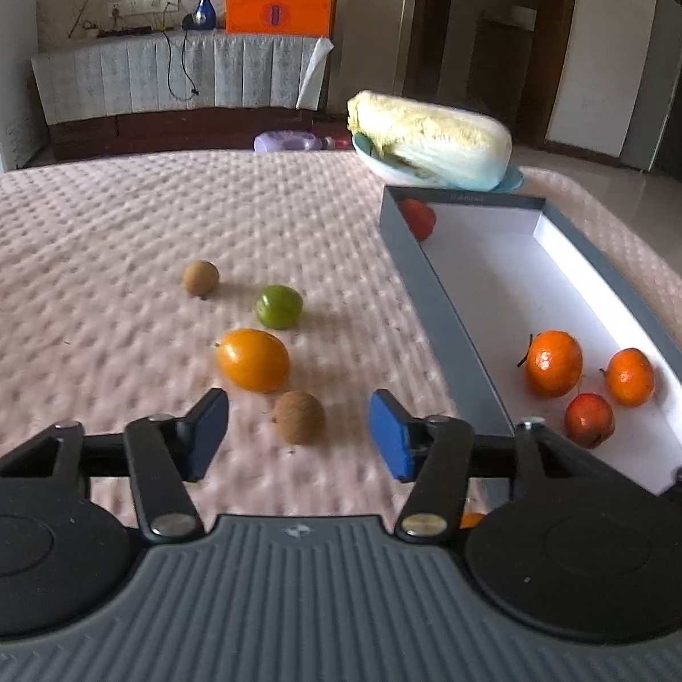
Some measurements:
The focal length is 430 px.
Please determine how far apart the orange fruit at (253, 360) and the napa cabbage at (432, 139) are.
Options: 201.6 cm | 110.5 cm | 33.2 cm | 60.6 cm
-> 33.2 cm
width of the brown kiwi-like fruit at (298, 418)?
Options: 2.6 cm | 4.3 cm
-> 2.6 cm
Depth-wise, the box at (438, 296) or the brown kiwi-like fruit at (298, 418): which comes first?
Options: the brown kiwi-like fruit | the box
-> the brown kiwi-like fruit
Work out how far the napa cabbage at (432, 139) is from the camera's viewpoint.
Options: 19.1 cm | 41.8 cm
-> 41.8 cm
